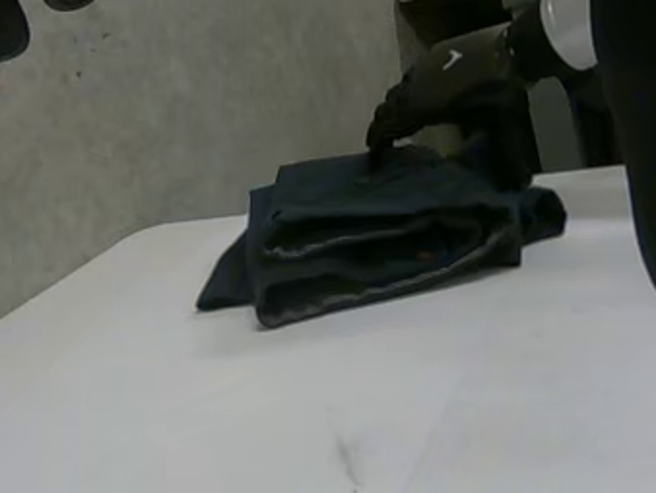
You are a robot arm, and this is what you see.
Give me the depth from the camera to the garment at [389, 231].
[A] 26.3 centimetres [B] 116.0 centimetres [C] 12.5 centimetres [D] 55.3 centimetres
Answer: D
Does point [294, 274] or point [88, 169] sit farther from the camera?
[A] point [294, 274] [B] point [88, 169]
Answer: B
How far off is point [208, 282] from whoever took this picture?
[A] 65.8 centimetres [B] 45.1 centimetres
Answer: A
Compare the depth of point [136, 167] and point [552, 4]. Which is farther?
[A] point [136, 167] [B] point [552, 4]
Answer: A
